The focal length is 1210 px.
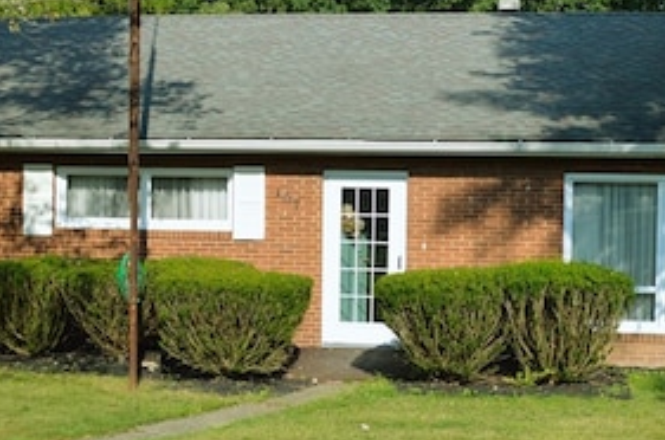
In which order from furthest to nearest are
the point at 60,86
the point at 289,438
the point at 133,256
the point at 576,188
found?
the point at 60,86
the point at 576,188
the point at 133,256
the point at 289,438

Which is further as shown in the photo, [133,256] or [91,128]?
[91,128]

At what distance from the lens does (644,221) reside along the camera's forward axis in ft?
48.3

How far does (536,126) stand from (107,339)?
5775mm

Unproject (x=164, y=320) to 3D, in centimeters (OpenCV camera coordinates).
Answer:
(-177, 106, 1282)

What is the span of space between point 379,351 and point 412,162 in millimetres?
2404

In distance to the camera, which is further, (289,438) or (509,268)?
(509,268)

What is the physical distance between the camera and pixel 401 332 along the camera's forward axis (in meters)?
12.5

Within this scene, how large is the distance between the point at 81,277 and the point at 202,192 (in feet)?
8.17

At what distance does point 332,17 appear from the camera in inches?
815

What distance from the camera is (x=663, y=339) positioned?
47.8 ft

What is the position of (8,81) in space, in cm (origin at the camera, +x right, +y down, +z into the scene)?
(-480, -205, 1816)

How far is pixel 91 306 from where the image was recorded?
13.7m

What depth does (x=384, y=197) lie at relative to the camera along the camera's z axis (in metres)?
15.3

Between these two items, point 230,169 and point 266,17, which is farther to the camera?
point 266,17

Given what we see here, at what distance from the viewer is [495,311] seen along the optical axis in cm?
1214

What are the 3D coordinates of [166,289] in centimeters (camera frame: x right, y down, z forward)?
(-174, 74, 1277)

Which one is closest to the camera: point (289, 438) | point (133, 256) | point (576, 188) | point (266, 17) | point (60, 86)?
point (289, 438)

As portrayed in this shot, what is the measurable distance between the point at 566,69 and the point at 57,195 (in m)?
7.28

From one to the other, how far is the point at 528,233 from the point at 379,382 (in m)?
3.26

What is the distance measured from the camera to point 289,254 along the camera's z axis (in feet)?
50.4

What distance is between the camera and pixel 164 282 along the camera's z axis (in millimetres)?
12815

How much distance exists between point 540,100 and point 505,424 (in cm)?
666
